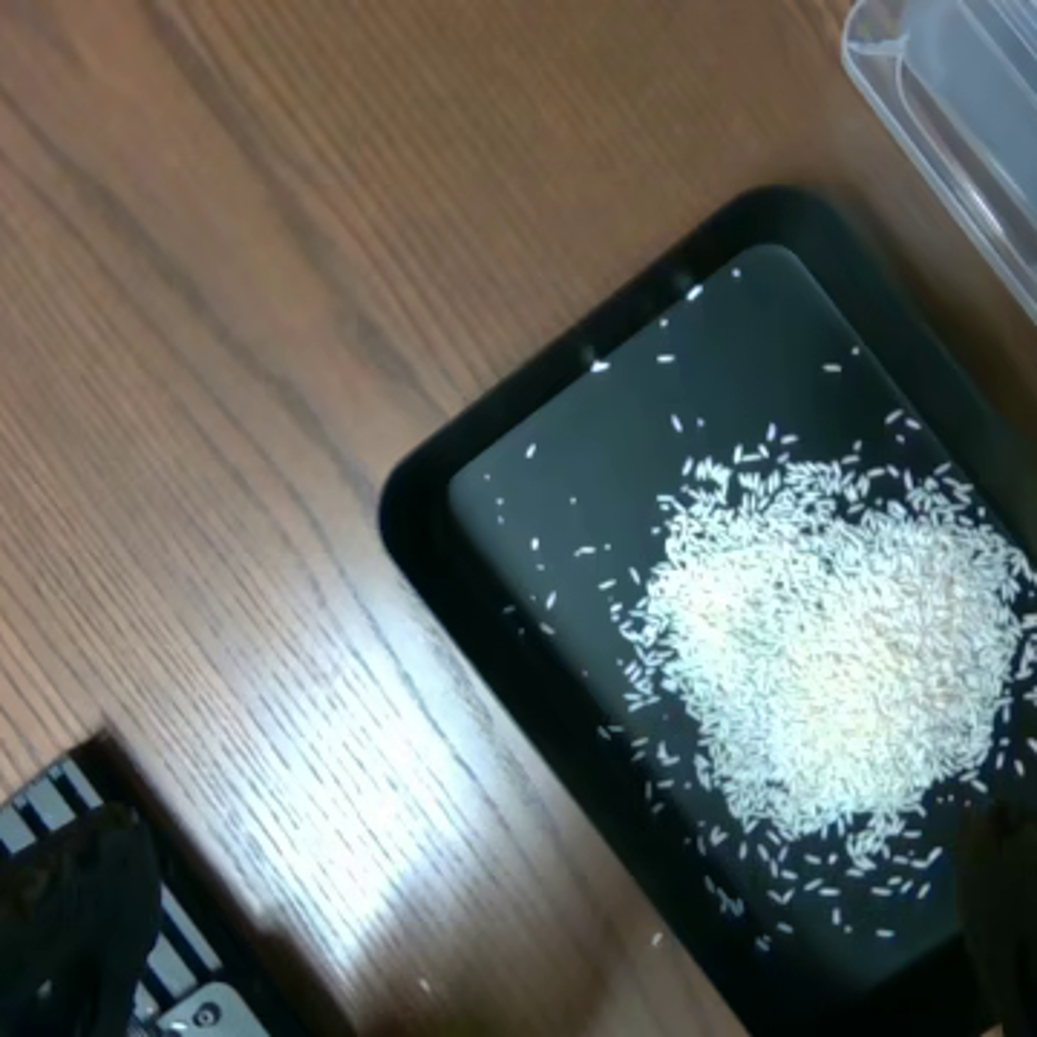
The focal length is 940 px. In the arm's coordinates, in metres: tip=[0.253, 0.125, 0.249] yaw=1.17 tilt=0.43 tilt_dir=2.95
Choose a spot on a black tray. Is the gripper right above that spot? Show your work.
Black tray: pixel (761, 332)
Spot straight below the gripper: (611, 581)
Offset right in the picture ≈ 0.054 m
Offset up in the picture ≈ 0.092 m
Picture right, in the arm's axes = (cos(yaw), sin(yaw)) = (cos(1.17), sin(1.17)) = (0.390, 0.921)
Picture up, in the arm's axes = (-sin(yaw), cos(yaw)) = (-0.921, 0.390)
Move = offset right * picture right + offset up * picture up = 0.054 * (0.390, 0.921) + 0.092 * (-0.921, 0.390) = (-0.064, 0.086) m
Goal = tip + move = (0.253, 0.125) + (-0.064, 0.086) = (0.189, 0.211) m
Distance to move = sqrt((-0.064)^2 + 0.086^2) = 0.107 m
Lined up (within 0.02 m)? 0.107 >= 0.02, so no
